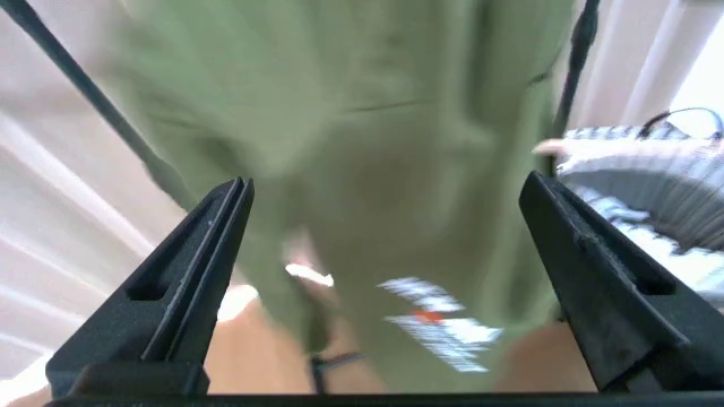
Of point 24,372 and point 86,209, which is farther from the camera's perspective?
point 24,372

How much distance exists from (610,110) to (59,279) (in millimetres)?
1746

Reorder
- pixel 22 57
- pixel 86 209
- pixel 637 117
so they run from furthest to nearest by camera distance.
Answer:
pixel 637 117 > pixel 86 209 > pixel 22 57

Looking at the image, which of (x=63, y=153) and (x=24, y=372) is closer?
(x=63, y=153)

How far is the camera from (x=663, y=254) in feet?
2.345

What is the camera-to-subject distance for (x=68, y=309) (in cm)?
108.6

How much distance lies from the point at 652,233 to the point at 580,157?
1.013 feet

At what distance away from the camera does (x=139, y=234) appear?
0.948m

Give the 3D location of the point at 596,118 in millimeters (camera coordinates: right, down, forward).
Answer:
(799, -274, 1246)

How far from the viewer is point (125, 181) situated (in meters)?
0.847

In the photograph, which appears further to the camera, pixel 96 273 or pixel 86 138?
pixel 96 273

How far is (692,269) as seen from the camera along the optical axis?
72.7 centimetres

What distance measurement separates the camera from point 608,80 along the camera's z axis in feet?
3.704

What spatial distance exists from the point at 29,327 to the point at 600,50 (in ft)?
5.980

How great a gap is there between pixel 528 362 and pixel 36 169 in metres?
1.277

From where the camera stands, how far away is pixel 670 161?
0.908 meters

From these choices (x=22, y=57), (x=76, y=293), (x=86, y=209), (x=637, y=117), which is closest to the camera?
(x=22, y=57)

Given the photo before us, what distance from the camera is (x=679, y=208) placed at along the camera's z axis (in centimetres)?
96.0

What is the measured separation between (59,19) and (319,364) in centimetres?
102.8

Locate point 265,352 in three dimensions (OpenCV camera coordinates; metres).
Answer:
(-0.313, 0.509, 1.230)

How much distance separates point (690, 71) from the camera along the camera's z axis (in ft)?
4.058

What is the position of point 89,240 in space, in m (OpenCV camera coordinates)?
(-0.691, 0.105, 0.946)

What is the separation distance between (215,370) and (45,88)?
0.952 m
